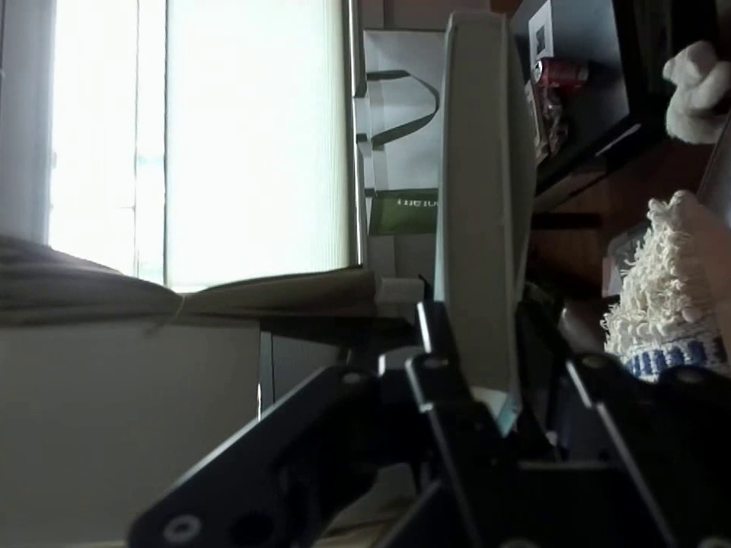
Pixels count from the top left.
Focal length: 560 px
Q: How far does the camera sit from the spot at [209, 28]? [m] A rough figure will do.
A: The depth is 2.4m.
Q: What is the true 3D distance from the spot at [199, 167] to the spot at [39, 339]? [m] A rough figure will do.
A: About 0.9m apart.
Q: Is the spot at [39, 339] more remote from the camera than the spot at [181, 36]? Return a boolean.
A: False
Q: How much distance separates the camera from the spot at [199, 167]? [m] A rough figure will do.
A: The camera is 2.3m from the spot at [199, 167].
Q: So how far away from us is the spot at [422, 60] in this picture? [m] A rough figure will do.
A: Estimated at 1.5m.
Q: Let me know whether the spot at [94, 59] is farther from the camera than 3.7m. Return a boolean.
A: False
Q: Compute the norm of the vector from the spot at [422, 60] to the spot at [94, 59]. [m] A rough figure will do.
A: Approximately 1.5m.
Q: Along the viewing direction, how far away is the spot at [147, 483]? [m] A rough figure will do.
A: 2.1m.
